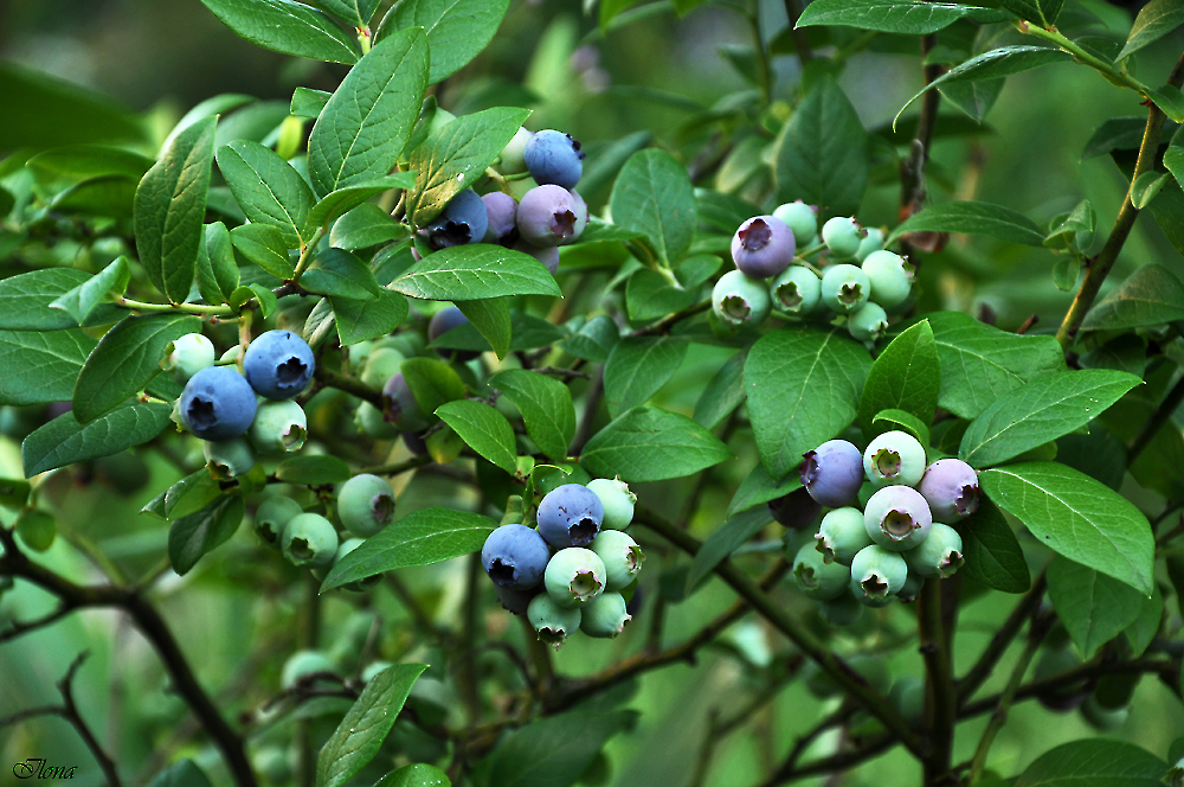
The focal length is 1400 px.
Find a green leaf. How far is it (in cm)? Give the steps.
Pixel: (175, 209)
Endpoints: (161, 292), (194, 123)
Span in pixels = sqrt((194 - 161)^2 + (292 - 123)^2) = 172 px
Actual span: about 3.3 cm
Distance = focal length * actual span / span in pixels = 1400 * 3.3 / 172 = 26.9 cm
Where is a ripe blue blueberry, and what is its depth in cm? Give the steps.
Pixel: (218, 403)
Endpoints: (181, 413), (253, 395)
Span in pixels = sqrt((253 - 181)^2 + (413 - 395)^2) = 74 px
Actual span: about 1.4 cm
Distance = focal length * actual span / span in pixels = 1400 * 1.4 / 74 = 26.5 cm
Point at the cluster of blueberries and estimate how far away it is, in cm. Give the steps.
Pixel: (806, 282)
Endpoints: (726, 273), (913, 280)
Span in pixels = sqrt((913 - 726)^2 + (280 - 273)^2) = 187 px
Actual span: about 4.2 cm
Distance = focal length * actual span / span in pixels = 1400 * 4.2 / 187 = 31.4 cm
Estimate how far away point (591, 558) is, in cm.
27.8
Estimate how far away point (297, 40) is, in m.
0.302
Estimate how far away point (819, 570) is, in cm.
30.7
